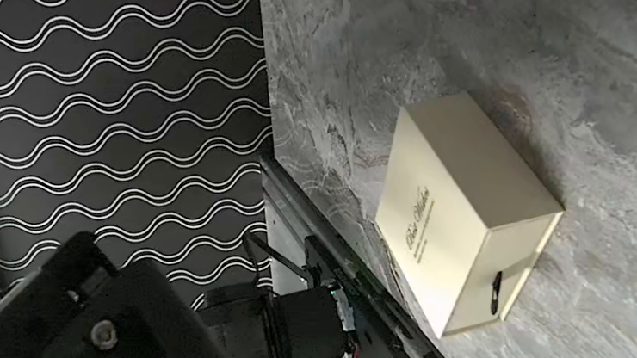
The true width of the box near (466, 209) is 8.4 cm.
